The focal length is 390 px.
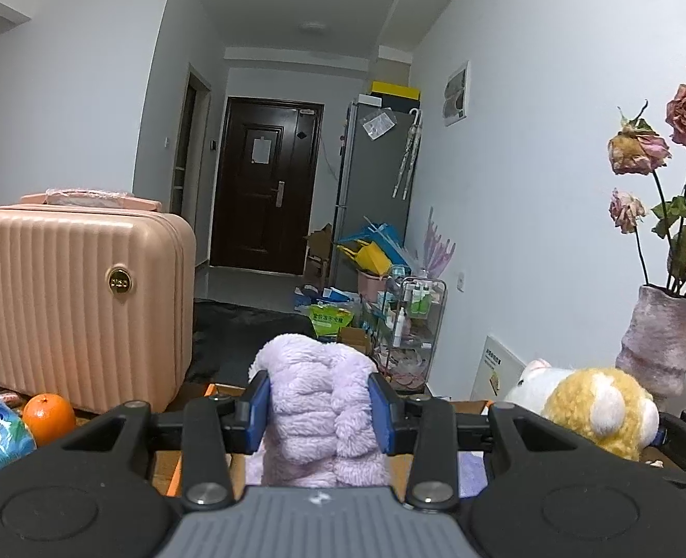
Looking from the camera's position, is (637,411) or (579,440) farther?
(637,411)

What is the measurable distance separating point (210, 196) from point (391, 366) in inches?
128.25

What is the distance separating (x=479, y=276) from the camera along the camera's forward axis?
64.72 inches

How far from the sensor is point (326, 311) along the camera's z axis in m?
2.651

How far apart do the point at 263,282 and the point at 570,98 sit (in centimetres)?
377.8

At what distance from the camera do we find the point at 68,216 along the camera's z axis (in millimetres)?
321

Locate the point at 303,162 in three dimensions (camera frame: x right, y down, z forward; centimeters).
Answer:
(-46.6, -140.4, 450.4)

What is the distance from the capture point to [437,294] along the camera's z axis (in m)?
1.978

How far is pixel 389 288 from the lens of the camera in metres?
2.226

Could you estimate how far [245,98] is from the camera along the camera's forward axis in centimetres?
422.9

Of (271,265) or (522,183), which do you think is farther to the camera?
(271,265)

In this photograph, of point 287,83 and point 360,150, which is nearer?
point 360,150

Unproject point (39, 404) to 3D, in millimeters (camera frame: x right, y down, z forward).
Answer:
(-310, 128, 292)

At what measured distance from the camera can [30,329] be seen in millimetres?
327

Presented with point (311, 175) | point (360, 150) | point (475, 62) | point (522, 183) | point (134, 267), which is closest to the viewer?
point (134, 267)

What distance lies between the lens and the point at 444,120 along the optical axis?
2.260 metres

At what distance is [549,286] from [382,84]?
2440 millimetres

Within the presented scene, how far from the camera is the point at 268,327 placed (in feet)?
3.892

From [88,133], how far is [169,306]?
2.608m

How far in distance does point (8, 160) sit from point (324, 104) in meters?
3.500

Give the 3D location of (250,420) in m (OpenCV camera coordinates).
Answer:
(-0.025, 0.039, 0.101)

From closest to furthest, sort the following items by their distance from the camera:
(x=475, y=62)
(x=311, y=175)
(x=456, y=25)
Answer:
(x=475, y=62), (x=456, y=25), (x=311, y=175)

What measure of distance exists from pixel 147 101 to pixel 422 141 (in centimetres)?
200.1
